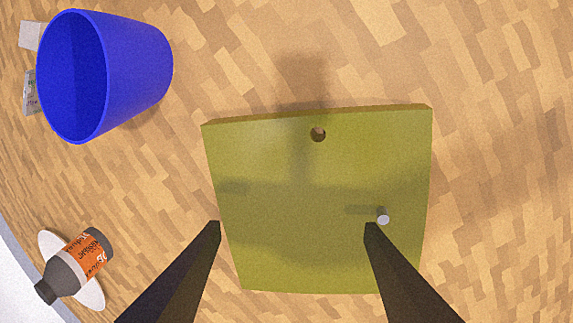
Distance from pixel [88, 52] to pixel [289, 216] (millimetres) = 221
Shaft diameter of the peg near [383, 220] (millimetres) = 9
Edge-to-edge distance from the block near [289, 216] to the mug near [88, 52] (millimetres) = 45
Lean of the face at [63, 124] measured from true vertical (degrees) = 3
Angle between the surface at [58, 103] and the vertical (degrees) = 4
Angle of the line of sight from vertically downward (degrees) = 24
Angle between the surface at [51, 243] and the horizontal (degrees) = 3
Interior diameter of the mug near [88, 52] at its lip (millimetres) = 88
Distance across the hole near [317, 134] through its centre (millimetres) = 11
